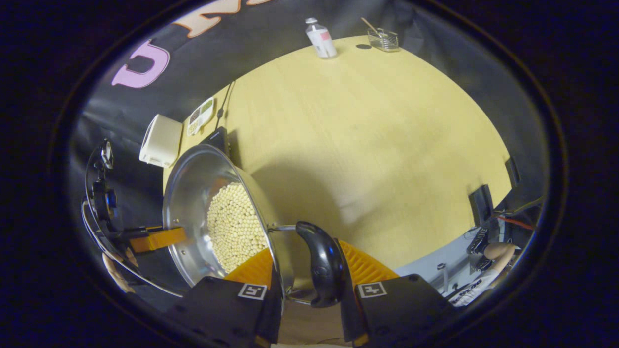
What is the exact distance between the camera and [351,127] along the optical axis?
0.778 ft

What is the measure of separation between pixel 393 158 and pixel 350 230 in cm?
12.8

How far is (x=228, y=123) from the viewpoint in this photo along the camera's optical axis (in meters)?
0.353

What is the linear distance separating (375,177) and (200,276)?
35.3 cm

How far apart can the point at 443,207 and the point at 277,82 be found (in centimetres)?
46.1

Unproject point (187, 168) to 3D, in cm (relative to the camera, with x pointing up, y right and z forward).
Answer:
(1.1, -18.4, 18.8)

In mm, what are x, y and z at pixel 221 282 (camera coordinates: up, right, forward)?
(-67, -48, 57)

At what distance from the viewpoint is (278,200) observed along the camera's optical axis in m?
0.242

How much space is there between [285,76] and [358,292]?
0.473 meters

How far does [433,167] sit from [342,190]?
0.140 meters

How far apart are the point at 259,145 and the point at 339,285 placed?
0.279 meters

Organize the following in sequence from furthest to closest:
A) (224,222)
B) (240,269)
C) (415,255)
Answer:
(224,222)
(415,255)
(240,269)

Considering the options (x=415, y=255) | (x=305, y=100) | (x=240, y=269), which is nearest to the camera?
(x=240, y=269)

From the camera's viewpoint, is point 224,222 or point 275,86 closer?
point 224,222

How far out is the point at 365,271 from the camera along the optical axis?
7.7 centimetres

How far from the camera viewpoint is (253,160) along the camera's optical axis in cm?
28.2

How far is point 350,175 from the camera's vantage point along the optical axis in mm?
215

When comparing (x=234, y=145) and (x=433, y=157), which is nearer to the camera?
(x=433, y=157)

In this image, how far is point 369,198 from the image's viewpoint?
19.7cm

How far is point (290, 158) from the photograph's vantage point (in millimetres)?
256

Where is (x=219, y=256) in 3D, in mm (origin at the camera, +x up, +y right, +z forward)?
(-165, -162, 215)

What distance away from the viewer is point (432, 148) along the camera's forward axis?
18.2 cm

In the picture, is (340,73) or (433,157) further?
(340,73)
